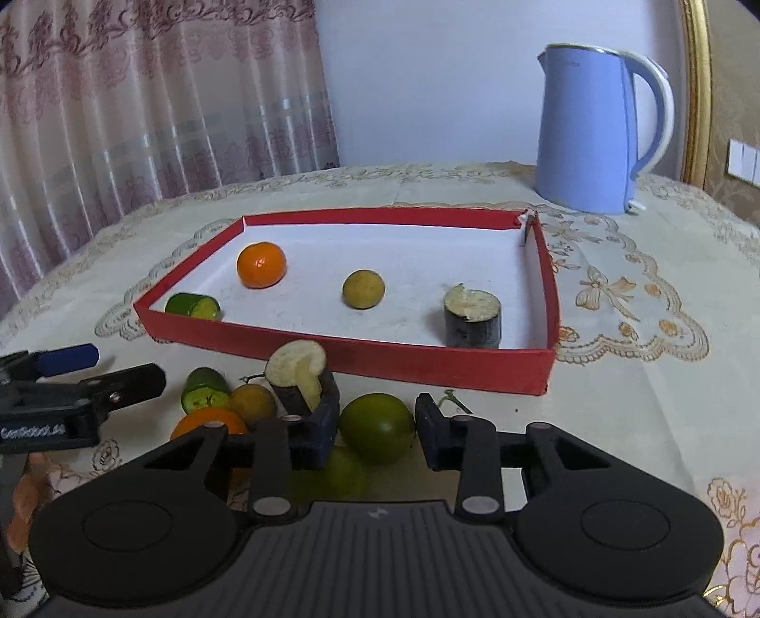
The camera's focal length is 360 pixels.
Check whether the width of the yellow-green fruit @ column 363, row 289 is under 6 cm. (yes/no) yes
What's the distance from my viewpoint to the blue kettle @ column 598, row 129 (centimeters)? The camera is 33.9 cm from the blue kettle @ column 598, row 129.
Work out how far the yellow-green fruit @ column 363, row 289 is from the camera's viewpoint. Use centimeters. About 25.5 cm.
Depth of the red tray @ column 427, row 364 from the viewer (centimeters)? That's 18.8 cm.
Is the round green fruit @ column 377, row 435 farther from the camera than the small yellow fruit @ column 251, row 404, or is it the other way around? My answer is the small yellow fruit.
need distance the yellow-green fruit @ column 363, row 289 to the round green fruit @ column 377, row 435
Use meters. They're about 0.140 m apart.
